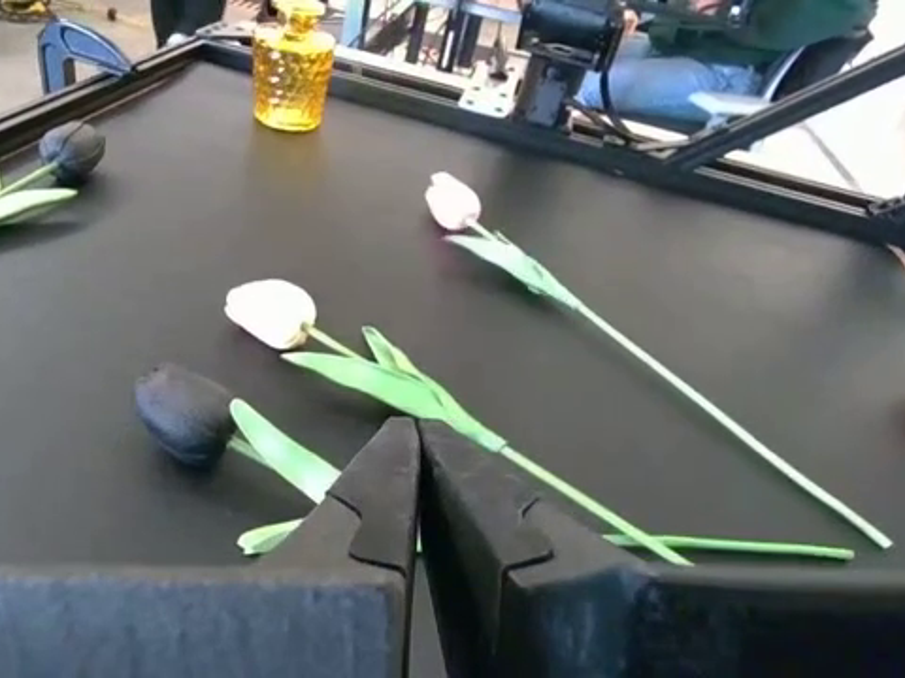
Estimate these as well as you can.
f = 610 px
- Depth reading at the white-headed tulip at pixel (x=272, y=313)? Roughly is fine.
- 31 cm
- How far to go forward till I'm level with the dark-headed tulip at pixel (x=183, y=413)? Roughly is fine.
- 12 cm
- how much left or right till im lined up with the white-headed tulip at pixel (x=272, y=313)
Roughly is fine.
- left by 6 cm
- Need the left-right offset of the dark-headed tulip at pixel (x=183, y=413) wrt the fingertips. Roughly is fine.
- left by 8 cm
